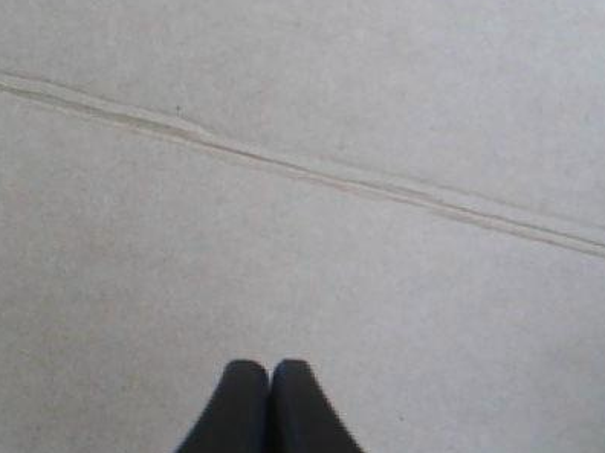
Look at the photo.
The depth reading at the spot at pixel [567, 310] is 18 centimetres.
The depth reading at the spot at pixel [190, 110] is 17 centimetres.
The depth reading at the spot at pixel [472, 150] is 17 centimetres.
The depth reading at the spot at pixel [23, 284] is 17 centimetres.
